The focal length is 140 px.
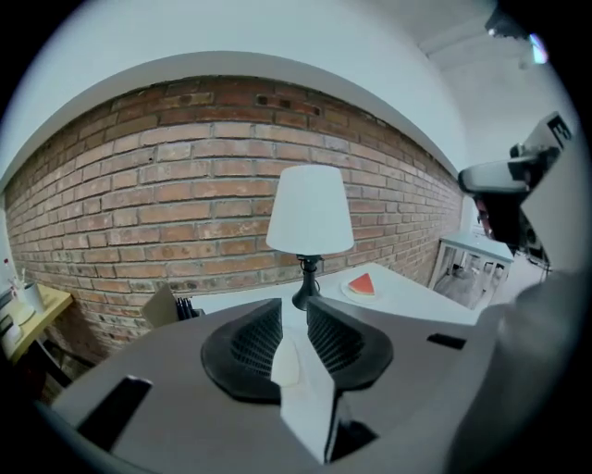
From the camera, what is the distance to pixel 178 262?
34.7 cm

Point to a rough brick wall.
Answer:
[140,214]

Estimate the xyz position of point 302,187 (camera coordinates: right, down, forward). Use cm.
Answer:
(1.3, -9.2, 26.1)

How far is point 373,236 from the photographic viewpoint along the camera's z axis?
615 millimetres

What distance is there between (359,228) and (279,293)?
16.34 inches

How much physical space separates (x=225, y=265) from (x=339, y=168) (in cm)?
52.0

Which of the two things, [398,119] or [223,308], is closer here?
[223,308]

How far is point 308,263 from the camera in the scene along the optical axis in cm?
35.8

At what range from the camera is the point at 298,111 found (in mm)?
378

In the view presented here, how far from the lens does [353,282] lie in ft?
1.398

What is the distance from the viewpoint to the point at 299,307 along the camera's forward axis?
370mm

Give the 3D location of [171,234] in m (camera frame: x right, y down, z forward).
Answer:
(-0.360, 0.000, 0.326)

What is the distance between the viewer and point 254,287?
0.452 metres

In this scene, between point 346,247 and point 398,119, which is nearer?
point 346,247

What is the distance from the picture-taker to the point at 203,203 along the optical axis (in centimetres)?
34.7

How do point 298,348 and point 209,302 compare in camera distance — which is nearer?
point 298,348

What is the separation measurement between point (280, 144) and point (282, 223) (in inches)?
11.14

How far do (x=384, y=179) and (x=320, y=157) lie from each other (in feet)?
1.191
